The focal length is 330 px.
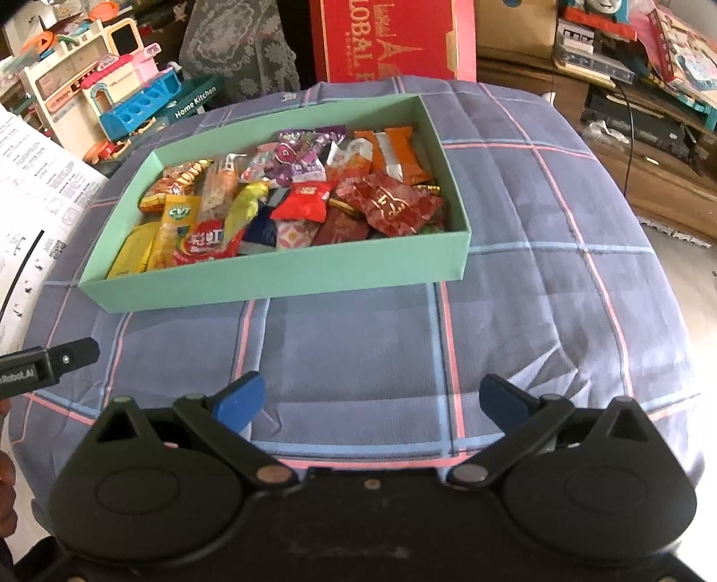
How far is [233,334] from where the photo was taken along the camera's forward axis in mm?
267

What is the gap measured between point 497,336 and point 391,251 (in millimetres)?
104

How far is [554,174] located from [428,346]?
273 millimetres

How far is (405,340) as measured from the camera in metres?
0.250

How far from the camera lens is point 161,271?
241mm

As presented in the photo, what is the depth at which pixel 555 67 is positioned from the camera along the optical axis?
53.4 cm

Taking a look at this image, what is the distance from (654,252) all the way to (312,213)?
38.1 cm

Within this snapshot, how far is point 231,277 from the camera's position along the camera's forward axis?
0.253 metres

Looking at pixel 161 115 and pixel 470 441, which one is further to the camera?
pixel 161 115

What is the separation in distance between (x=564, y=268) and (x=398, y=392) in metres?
0.187

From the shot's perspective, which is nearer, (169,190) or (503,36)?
(169,190)

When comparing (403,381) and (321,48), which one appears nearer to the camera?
(403,381)

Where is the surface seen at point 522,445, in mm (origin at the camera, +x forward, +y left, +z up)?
(62, -33, -33)

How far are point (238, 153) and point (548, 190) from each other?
394mm

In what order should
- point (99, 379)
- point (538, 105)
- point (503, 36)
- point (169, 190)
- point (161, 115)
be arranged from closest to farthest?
point (99, 379) < point (169, 190) < point (538, 105) < point (503, 36) < point (161, 115)

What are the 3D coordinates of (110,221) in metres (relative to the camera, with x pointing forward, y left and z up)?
(0.301, 0.311, 0.089)

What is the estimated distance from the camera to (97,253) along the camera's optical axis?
0.915ft

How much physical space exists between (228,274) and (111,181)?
479 millimetres

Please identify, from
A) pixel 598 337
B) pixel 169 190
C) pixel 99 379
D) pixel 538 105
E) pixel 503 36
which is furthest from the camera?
pixel 503 36

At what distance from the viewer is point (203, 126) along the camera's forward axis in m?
0.503

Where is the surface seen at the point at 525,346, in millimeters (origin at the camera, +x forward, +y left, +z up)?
(233, -118, -39)

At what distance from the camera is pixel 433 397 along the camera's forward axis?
0.733ft

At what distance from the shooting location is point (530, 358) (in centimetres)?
22.8
